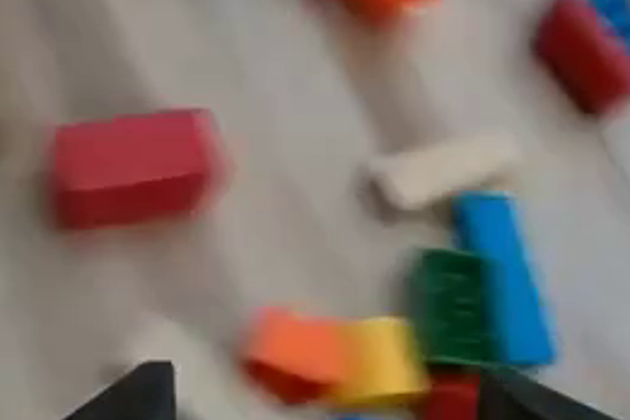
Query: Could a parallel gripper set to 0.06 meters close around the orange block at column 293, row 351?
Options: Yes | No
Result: Yes
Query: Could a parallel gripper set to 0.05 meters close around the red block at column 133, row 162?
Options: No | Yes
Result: Yes
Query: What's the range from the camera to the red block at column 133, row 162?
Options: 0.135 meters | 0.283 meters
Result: 0.283 meters
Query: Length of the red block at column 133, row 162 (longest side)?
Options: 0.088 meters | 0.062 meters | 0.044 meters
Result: 0.062 meters
